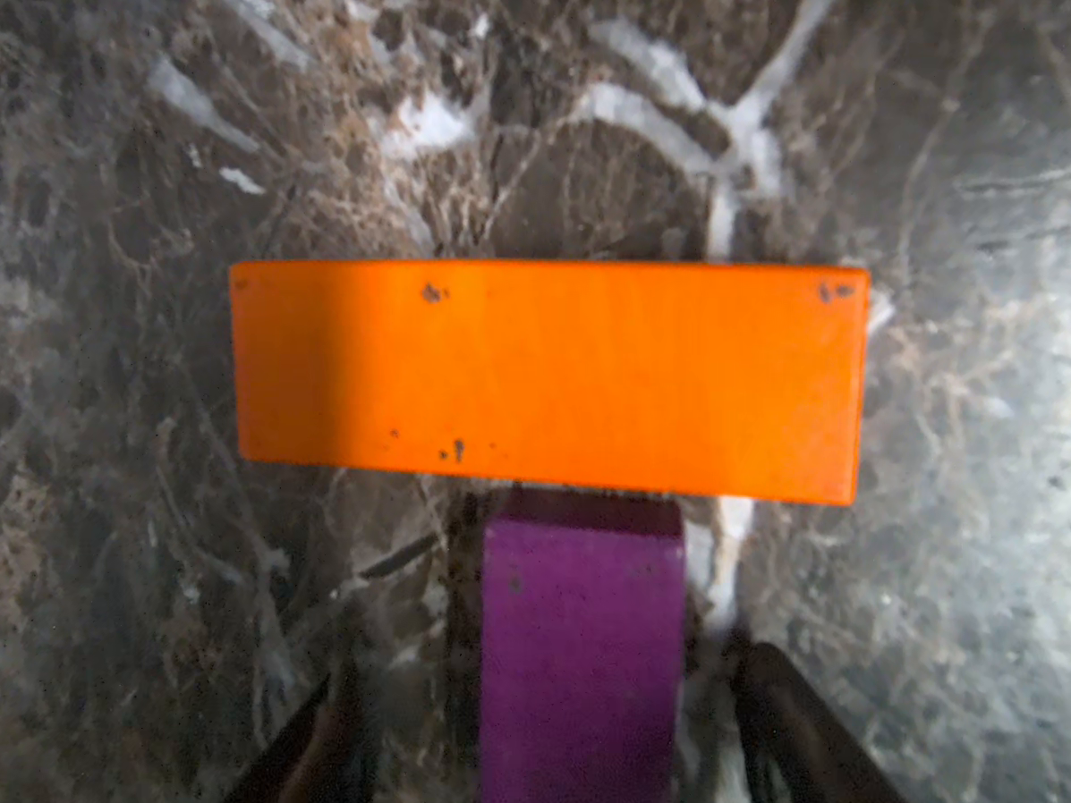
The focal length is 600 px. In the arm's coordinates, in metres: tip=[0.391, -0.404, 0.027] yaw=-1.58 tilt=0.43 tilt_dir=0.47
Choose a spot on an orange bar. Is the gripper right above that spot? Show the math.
Orange bar: pixel (598, 375)
Spot straight below the gripper: (551, 671)
Gap right in the image ≈ 0.009 m
Gap up in the image ≈ 0.046 m
Image right, in the arm's axes = (cos(yaw), sin(yaw)) = (cos(-1.58), sin(-1.58)) = (-0.009, -1.000)
Image up, in the arm's axes = (-sin(yaw), cos(yaw)) = (1.000, -0.009)
Move = gap right × image right + gap up × image up = 0.009 × (-0.009, -1.000) + 0.046 × (1.000, -0.009) = (0.046, -0.009) m
Goal = tip + move = (0.391, -0.404) + (0.046, -0.009) = (0.437, -0.413) m
Length of the move = √(0.046² + (-0.009)²) = 0.047 m
Lined up (within 0.02 m)? 0.047 ≥ 0.02, so no
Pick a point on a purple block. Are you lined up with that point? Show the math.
Purple block: pixel (580, 557)
Spot straight below the gripper: (551, 671)
Gap right in the image ≈ 0.006 m
Gap up in the image ≈ 0.022 m
Image right, in the arm's axes = (cos(yaw), sin(yaw)) = (cos(-1.58), sin(-1.58)) = (-0.009, -1.000)
Image up, in the arm's axes = (-sin(yaw), cos(yaw)) = (1.000, -0.009)
Move = gap right × image right + gap up × image up = 0.006 × (-0.009, -1.000) + 0.022 × (1.000, -0.009) = (0.022, -0.006) m
Goal = tip + move = (0.391, -0.404) + (0.022, -0.006) = (0.413, -0.410) m
Length of the move = √(0.022² + (-0.006)²) = 0.023 m
Lined up (within 0.02 m)? 0.023 ≥ 0.02, so no
